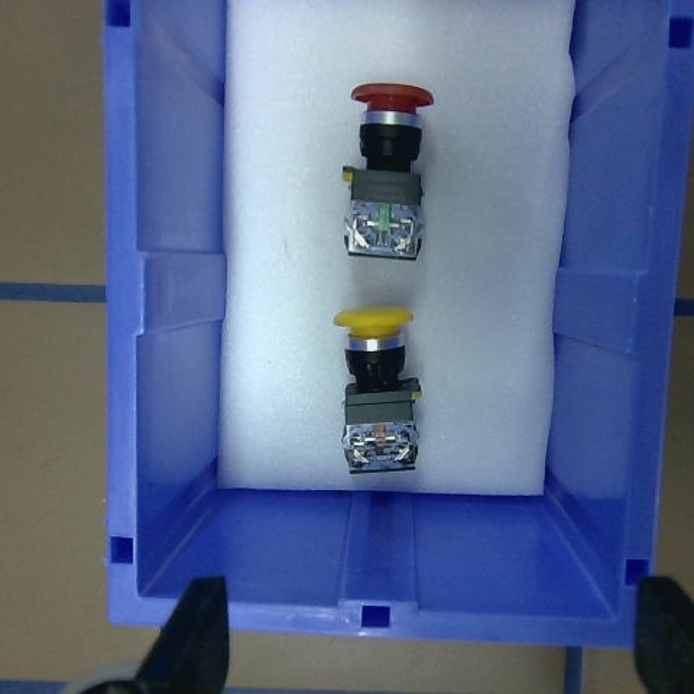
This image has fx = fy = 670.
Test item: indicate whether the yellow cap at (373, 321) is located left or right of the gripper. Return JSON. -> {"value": "left"}
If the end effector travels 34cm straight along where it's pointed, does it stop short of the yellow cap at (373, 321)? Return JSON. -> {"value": false}
